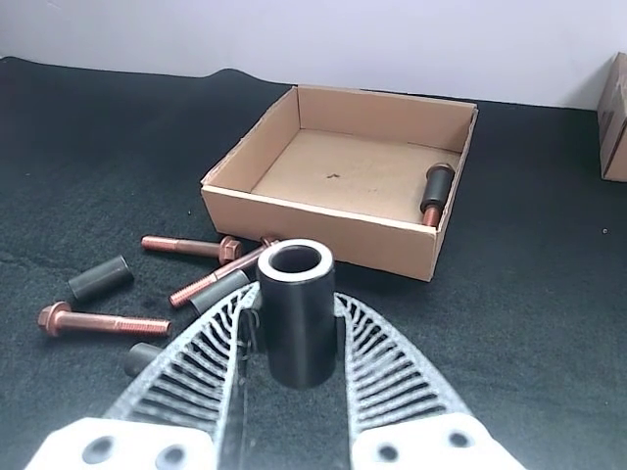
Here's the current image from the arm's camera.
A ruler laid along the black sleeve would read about 4 cm.
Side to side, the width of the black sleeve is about 2 cm.
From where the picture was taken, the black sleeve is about 12 cm away.
